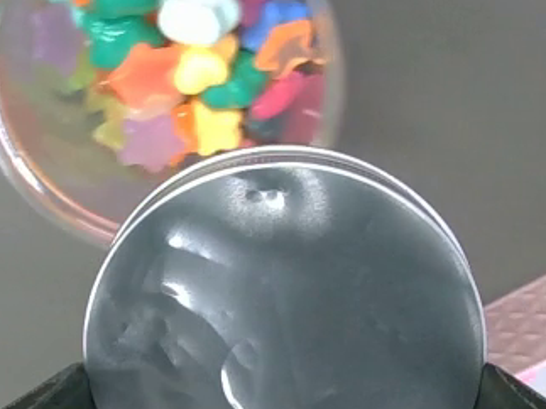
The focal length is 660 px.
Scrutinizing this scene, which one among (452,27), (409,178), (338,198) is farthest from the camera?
(409,178)

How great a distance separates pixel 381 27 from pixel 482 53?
0.041m

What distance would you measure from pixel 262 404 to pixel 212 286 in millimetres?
26

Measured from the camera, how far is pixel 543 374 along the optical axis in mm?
310

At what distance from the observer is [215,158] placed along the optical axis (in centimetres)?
13.1

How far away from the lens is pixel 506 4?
24.9 centimetres

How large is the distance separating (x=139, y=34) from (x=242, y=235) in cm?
9.8

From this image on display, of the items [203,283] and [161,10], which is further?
[161,10]

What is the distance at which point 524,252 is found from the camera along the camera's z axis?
0.291 m

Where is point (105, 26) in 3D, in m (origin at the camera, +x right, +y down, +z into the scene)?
(-0.048, -0.050, 0.200)

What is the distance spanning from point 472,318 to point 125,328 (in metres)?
0.069

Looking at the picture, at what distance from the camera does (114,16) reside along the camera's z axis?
19.9 cm

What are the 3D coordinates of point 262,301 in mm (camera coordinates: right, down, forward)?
(-2, 19, 127)

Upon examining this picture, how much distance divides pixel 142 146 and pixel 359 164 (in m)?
0.108

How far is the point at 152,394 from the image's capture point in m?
0.129

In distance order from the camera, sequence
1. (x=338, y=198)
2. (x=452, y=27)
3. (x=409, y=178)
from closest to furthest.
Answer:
(x=338, y=198), (x=452, y=27), (x=409, y=178)

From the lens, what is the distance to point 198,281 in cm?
12.7

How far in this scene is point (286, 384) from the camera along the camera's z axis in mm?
128

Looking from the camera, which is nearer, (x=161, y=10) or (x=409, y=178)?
(x=161, y=10)

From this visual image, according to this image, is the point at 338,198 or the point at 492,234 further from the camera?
the point at 492,234

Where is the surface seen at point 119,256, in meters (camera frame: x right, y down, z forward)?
(-0.029, 0.010, 0.128)

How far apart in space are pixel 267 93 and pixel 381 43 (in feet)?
0.184

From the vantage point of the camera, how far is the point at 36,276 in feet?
0.918
